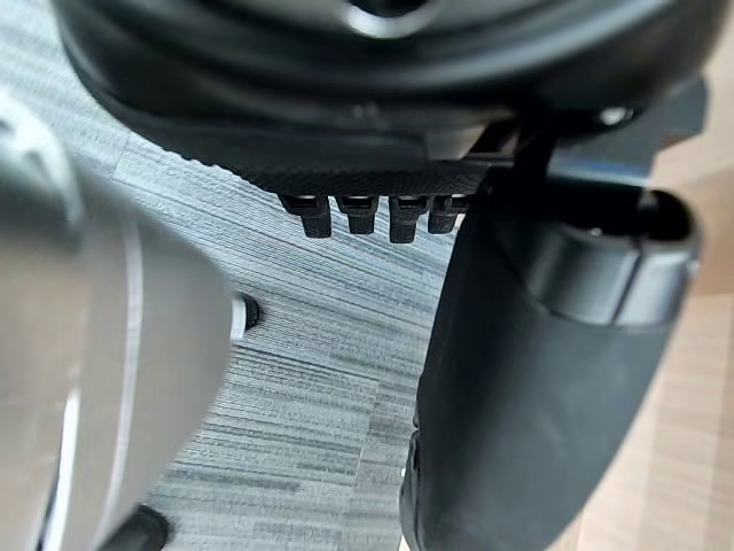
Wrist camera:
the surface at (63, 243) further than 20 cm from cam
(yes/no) no
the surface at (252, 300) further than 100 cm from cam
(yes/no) no
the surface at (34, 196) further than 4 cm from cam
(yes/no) yes
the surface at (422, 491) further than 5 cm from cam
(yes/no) yes
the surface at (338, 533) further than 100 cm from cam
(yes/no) no
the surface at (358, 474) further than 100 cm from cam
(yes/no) no
